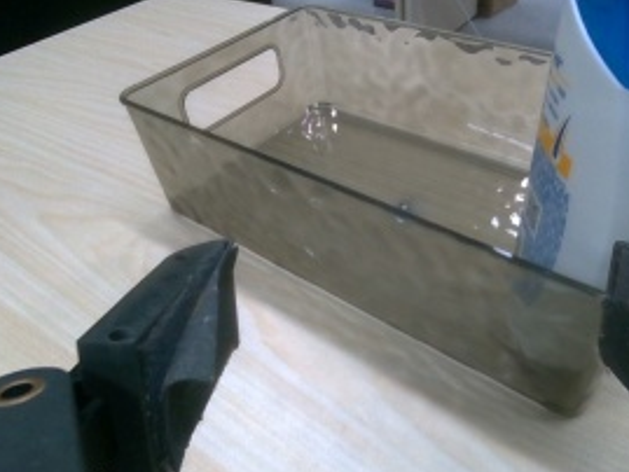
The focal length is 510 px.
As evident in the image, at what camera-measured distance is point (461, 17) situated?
1901 mm

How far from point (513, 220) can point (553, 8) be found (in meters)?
2.188

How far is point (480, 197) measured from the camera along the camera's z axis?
0.974ft

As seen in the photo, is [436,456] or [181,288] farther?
[436,456]

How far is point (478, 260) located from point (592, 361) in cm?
5.3

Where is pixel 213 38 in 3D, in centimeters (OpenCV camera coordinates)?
(-10.0, -20.0, 52.5)

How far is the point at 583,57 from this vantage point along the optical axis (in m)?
0.126

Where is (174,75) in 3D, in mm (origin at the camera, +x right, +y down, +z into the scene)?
(-78, -90, 296)

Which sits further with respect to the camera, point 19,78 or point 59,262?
point 19,78

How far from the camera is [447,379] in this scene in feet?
0.700

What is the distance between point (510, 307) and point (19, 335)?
0.236m

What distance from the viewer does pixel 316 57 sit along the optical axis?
1.208ft

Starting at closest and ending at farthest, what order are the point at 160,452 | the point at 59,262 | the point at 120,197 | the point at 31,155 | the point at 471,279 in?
1. the point at 160,452
2. the point at 471,279
3. the point at 59,262
4. the point at 120,197
5. the point at 31,155

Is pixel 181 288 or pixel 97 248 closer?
pixel 181 288

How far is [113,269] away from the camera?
293 millimetres

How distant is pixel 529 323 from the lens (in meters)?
0.170

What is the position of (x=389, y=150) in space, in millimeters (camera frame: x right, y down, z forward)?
(52, -58, 343)

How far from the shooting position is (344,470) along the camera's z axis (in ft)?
0.635

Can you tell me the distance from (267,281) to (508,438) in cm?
13.9

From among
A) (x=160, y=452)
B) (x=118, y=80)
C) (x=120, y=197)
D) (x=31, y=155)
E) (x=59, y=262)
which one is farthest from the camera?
(x=118, y=80)

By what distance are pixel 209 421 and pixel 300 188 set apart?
105 millimetres

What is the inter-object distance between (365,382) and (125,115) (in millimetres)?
313

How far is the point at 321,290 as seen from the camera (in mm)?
259
